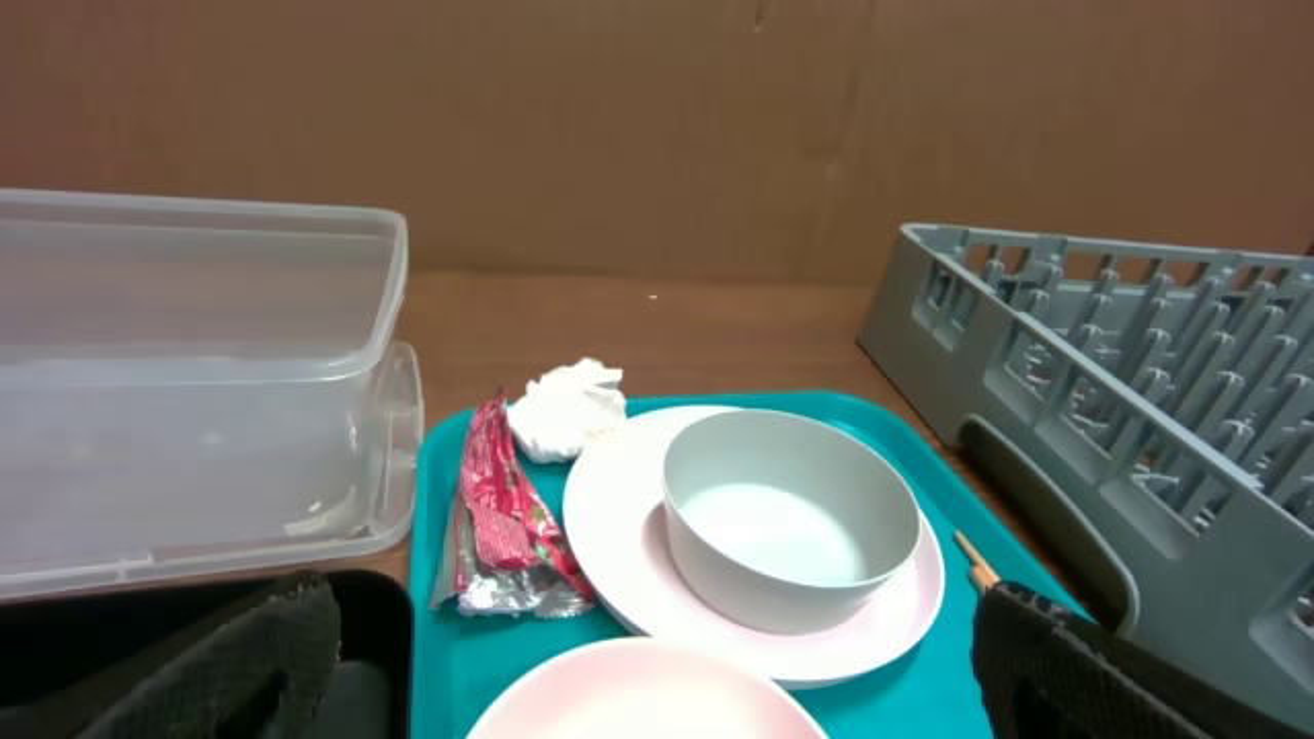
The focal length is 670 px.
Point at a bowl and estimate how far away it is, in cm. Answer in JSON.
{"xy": [791, 506], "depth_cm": 36.2}
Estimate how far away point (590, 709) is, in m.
0.22
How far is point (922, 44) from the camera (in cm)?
57.4
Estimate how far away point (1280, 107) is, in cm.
68.3
